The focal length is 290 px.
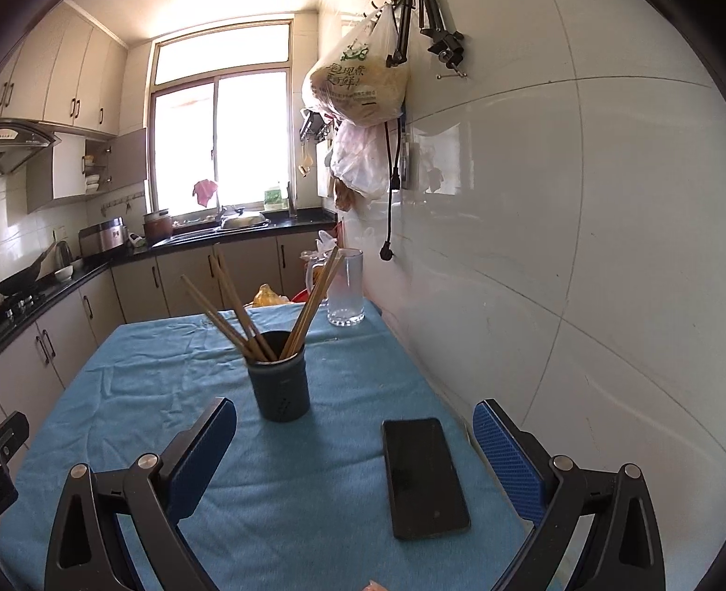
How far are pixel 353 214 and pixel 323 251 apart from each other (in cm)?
25.0

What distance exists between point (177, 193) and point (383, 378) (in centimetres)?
217.1

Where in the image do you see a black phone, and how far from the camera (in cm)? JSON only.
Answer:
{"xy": [422, 478], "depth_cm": 25.5}

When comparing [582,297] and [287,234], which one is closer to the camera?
[582,297]

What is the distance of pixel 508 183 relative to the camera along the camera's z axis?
1.170ft

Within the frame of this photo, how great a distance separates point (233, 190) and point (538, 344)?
2.127 meters

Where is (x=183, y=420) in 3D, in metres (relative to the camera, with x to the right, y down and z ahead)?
(-0.257, 0.175, 0.325)

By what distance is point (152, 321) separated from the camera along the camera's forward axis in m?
0.609

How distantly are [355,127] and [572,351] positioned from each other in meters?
0.744

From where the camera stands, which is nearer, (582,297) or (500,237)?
(582,297)

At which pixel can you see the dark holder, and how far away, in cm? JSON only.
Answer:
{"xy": [279, 384], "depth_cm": 32.1}

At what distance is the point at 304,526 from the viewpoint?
0.679 feet

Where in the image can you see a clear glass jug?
(345,288)

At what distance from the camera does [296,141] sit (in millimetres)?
1805

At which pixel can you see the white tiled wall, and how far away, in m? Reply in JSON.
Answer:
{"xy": [569, 227], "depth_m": 0.267}

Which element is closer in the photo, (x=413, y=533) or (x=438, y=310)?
(x=413, y=533)

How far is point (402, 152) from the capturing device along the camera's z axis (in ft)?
2.139

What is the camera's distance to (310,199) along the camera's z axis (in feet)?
6.419

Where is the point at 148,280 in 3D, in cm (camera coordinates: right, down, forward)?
(-126.0, -11.7, 134.9)

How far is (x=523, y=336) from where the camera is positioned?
1.201 feet

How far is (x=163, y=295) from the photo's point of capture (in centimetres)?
141.0

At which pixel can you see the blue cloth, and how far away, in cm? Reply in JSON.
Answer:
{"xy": [149, 392], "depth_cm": 36.7}
